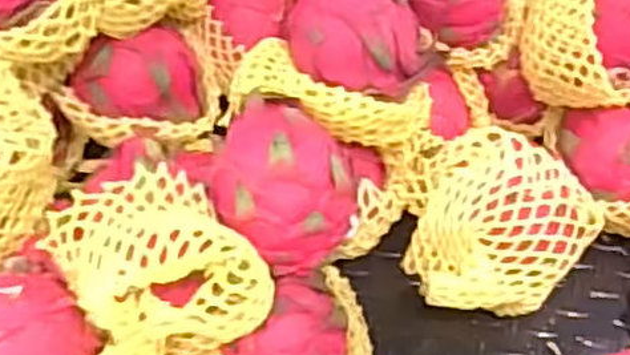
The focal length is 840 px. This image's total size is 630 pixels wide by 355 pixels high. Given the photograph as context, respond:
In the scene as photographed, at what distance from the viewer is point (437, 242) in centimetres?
56.4

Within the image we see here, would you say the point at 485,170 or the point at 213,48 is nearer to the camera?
the point at 485,170

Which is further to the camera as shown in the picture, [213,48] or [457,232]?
[213,48]

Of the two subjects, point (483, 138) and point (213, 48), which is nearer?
point (483, 138)

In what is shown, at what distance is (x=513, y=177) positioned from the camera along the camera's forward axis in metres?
0.542

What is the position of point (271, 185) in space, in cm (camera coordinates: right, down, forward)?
(-2.5, 0.5, 49.9)

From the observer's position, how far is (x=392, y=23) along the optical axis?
1.796 feet

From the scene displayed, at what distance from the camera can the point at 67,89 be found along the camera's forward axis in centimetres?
60.0

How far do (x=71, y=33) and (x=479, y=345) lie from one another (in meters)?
0.339

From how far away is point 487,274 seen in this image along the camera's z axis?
0.553 m

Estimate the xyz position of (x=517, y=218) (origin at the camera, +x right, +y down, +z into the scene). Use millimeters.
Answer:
(133, 27, 541)

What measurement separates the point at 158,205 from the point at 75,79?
158 mm

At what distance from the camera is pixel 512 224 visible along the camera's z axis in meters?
0.541

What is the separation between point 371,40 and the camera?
53.8 centimetres

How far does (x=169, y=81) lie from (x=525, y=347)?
0.309m

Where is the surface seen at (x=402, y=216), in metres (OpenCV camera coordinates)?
(0.064, 0.028, 0.615)

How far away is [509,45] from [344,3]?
5.70 inches

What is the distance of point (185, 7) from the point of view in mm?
593

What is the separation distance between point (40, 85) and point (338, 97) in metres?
0.200

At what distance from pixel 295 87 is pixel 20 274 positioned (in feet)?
0.643

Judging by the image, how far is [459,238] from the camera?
553mm
